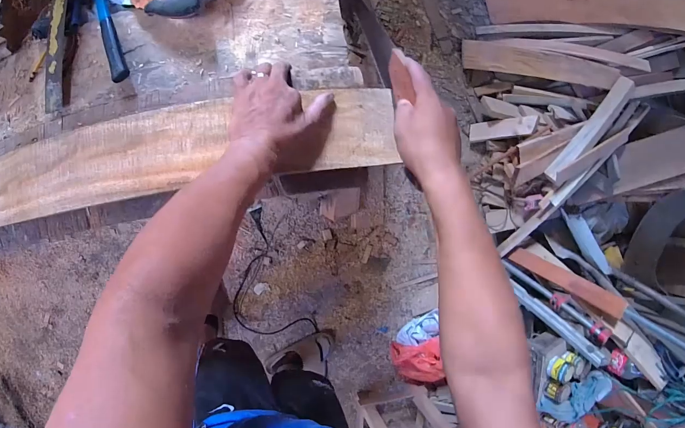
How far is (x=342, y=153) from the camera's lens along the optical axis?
45.6 centimetres

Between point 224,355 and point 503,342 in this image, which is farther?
point 224,355

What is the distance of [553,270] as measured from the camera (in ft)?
3.626

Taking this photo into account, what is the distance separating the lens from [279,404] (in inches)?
23.16

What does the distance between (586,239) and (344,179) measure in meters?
1.370

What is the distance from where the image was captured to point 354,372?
4.249ft

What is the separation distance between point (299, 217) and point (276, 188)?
737 mm

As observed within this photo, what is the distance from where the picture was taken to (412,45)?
1.267m

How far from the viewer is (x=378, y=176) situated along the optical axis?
1.209 meters

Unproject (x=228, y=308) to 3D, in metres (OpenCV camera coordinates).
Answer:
(-0.431, 0.358, 1.179)

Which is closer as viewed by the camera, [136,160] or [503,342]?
[503,342]

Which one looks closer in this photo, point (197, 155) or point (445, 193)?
point (445, 193)

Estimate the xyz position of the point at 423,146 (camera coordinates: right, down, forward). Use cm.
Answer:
(9.0, -7.5, 35.6)

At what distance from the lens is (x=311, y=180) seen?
0.468 m

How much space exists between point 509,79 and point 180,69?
54.41 inches

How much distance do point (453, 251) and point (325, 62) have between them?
334mm

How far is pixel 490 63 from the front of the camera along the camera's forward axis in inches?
48.19

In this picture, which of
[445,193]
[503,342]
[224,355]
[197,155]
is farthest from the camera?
[224,355]

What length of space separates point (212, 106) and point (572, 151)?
1.328m

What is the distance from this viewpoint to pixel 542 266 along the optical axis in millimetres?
1149

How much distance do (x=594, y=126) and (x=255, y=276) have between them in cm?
154.7

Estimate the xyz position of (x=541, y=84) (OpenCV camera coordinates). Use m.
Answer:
(0.901, -0.594, 1.230)

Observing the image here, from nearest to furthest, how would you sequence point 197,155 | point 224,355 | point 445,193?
point 445,193, point 197,155, point 224,355
